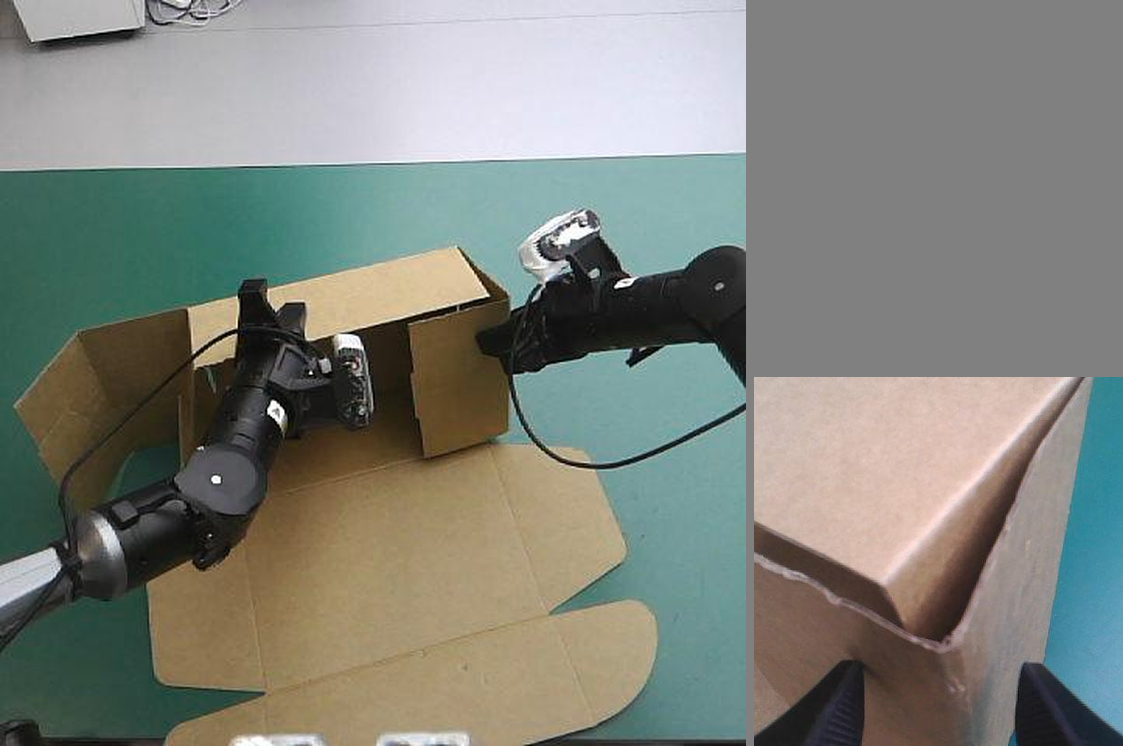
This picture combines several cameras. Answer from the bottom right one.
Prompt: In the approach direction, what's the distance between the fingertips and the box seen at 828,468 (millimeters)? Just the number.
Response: 6

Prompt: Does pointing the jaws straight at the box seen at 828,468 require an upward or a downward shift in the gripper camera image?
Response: up

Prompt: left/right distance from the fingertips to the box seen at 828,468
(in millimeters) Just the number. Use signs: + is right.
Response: -27

